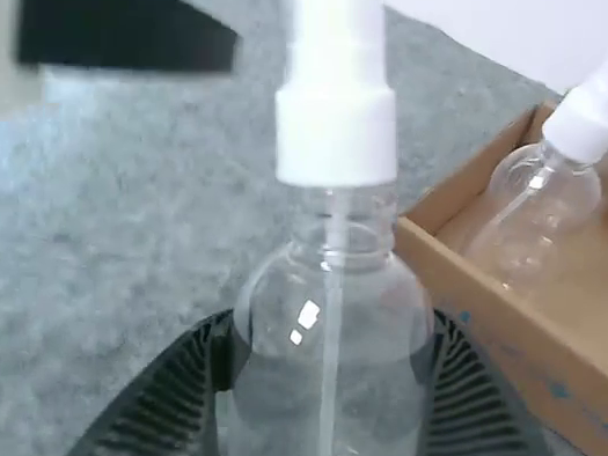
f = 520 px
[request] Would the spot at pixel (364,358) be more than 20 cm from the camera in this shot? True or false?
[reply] false
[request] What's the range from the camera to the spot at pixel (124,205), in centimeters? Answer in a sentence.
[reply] Looking through the camera, the spot at pixel (124,205) is about 30.2 cm away.
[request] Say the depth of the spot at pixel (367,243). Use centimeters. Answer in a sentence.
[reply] Looking through the camera, the spot at pixel (367,243) is about 11.9 cm away.
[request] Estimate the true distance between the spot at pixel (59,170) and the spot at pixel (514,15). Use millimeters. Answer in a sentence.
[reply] The straight-line distance between the spot at pixel (59,170) and the spot at pixel (514,15) is 368 mm.
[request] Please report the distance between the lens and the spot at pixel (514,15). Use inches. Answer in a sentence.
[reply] Seen from the camera, the spot at pixel (514,15) lies at a depth of 16.8 in.
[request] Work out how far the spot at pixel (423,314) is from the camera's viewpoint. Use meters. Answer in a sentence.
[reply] The estimated depth of the spot at pixel (423,314) from the camera is 0.120 m.
